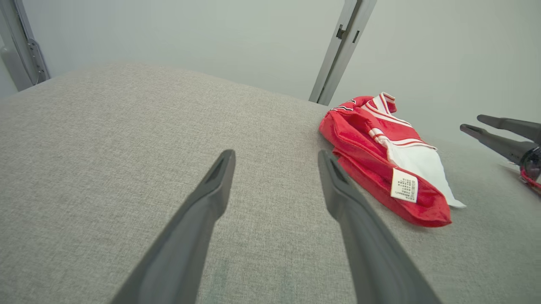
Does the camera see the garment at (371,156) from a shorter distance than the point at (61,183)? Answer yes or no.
No
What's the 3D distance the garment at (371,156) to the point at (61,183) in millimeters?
About 306 mm apart.
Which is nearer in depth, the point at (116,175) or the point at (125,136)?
Should be the point at (116,175).
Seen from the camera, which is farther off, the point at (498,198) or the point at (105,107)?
That's the point at (498,198).
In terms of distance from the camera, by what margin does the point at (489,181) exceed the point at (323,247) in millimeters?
160 mm farther.
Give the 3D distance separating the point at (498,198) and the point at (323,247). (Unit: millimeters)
Close to 332 mm.
